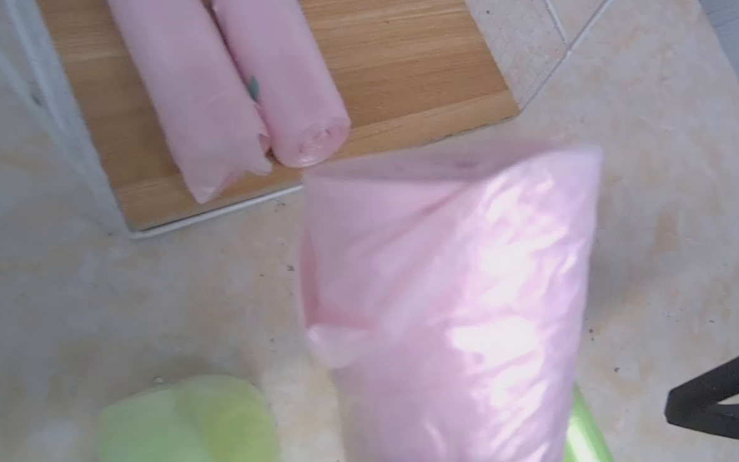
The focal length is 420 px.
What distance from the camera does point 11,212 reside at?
0.256 metres

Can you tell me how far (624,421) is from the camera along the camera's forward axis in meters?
0.293

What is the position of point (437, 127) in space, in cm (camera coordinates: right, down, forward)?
(5.4, -7.1, 31.7)

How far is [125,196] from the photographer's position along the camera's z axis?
25.8 centimetres

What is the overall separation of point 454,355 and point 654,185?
422mm

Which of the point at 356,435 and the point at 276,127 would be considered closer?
the point at 356,435

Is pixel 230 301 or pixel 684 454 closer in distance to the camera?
pixel 230 301

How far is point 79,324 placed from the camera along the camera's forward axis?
0.802ft

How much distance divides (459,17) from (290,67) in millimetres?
175

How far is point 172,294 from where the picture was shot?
0.846 ft

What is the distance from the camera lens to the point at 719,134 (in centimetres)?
43.2

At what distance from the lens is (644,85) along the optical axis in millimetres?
421

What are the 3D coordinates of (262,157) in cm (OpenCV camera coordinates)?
(-5.3, -3.5, 24.1)

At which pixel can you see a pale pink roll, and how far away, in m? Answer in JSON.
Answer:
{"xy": [453, 364], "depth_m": 0.059}

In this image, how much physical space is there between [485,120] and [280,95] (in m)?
0.161

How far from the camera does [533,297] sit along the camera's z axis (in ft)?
0.191

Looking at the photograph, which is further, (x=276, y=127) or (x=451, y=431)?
(x=276, y=127)
